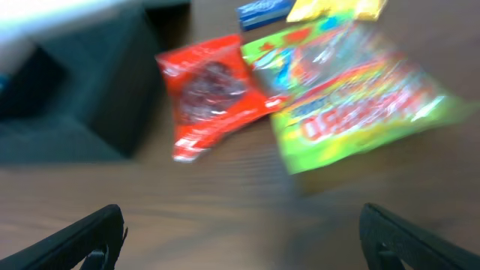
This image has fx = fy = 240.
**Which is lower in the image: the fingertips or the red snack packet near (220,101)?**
The fingertips

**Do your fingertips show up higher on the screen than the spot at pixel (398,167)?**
No

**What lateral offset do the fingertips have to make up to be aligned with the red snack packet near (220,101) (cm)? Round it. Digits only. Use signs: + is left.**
2

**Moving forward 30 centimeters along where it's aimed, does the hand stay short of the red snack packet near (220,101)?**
No

